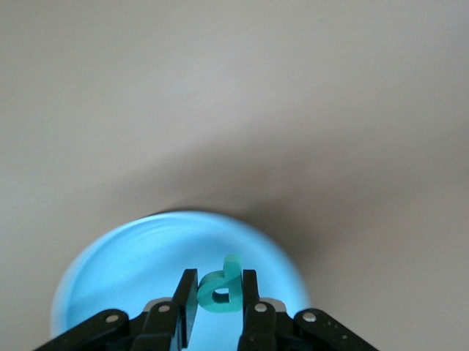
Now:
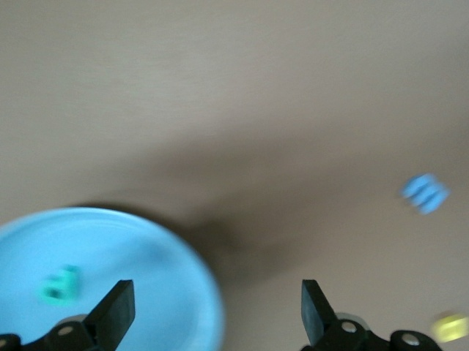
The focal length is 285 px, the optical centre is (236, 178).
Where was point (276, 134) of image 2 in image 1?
[337, 134]
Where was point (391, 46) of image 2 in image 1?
[454, 34]
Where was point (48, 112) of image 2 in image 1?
[124, 127]
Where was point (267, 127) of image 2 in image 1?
[328, 127]
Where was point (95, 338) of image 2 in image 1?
on the gripper
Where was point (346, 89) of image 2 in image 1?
[407, 83]
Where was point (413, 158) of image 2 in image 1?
out of view
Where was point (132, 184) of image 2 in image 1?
[200, 190]
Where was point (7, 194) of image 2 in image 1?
[90, 204]
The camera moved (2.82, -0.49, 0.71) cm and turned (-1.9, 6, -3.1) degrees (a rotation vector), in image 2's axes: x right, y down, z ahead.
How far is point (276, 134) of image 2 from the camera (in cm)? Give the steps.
Match in image 1: (337, 134)
Lens distortion: small
Without the rotation = (337, 134) rotated by (1.9, -6, 3.1) degrees = (307, 130)
Shift in x = 307 − 276 = 31 px
Pixels from centre = 307 − 236 = 71 px
Depth = (focal length × move right − pixels from centre × move ahead) ÷ shift = (285 × 2.82 − 71 × 0.71) ÷ 31 = (803.7 − 50.41) ÷ 31 = 753.29 ÷ 31 = 24.3 cm
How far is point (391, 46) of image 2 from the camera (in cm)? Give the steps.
Match in image 1: (454, 34)
Lens distortion: small
Without the rotation = (454, 34) rotated by (1.9, -6, 3.1) degrees = (420, 43)
Shift in x = 420 − 391 = 29 px
Pixels from centre = 420 − 236 = 184 px
Depth = (focal length × move right − pixels from centre × move ahead) ÷ shift = (285 × 2.82 − 184 × 0.71) ÷ 29 = (803.7 − 130.64) ÷ 29 = 673.06 ÷ 29 = 23.2 cm
